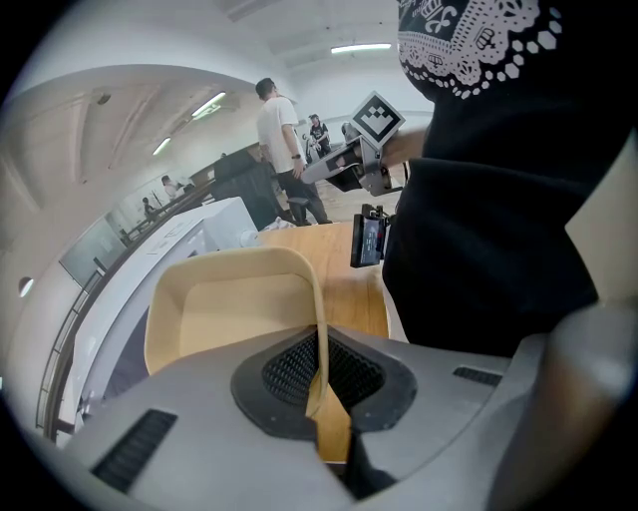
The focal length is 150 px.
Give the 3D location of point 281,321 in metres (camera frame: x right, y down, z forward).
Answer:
(-0.034, 0.065, 0.131)

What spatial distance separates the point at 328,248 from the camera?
492mm

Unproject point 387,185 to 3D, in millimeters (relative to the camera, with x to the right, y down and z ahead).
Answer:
(125, -122, 245)

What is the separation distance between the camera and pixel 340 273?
0.40 meters

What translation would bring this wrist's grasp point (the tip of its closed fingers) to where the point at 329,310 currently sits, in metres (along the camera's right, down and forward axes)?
(0.018, 0.081, 0.221)

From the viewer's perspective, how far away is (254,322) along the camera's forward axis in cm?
13.2

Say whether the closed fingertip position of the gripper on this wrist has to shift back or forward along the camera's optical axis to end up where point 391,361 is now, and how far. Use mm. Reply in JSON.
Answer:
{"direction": "back", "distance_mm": 54}

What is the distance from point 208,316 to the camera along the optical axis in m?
0.13

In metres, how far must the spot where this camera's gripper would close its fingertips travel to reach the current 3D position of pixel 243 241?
0.23

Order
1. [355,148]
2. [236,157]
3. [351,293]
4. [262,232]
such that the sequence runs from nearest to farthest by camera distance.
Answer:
[355,148] → [351,293] → [262,232] → [236,157]

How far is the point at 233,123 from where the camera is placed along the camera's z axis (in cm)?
321.9

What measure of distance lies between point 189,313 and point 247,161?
127.9 cm

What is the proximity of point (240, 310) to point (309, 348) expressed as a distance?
0.286 ft

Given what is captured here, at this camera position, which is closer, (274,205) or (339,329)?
(339,329)

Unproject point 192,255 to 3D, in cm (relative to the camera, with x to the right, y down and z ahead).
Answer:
(-20.0, 0.4, 19.9)

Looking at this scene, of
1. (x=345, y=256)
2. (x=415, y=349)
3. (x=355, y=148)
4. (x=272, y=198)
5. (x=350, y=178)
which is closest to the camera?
(x=415, y=349)

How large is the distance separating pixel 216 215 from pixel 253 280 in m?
0.16

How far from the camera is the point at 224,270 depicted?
135 millimetres

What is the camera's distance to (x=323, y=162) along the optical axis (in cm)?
23.1

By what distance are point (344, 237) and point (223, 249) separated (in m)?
0.38

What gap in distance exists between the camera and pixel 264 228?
4.399 ft

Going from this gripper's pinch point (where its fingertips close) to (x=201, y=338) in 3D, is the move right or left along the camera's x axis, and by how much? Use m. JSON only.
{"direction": "left", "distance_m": 0.135}

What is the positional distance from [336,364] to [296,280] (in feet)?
0.25

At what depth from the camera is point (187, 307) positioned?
0.13 metres

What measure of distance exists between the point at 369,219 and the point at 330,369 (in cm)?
27.0

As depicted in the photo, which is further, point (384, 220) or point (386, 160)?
point (384, 220)

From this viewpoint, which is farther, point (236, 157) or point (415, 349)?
point (236, 157)
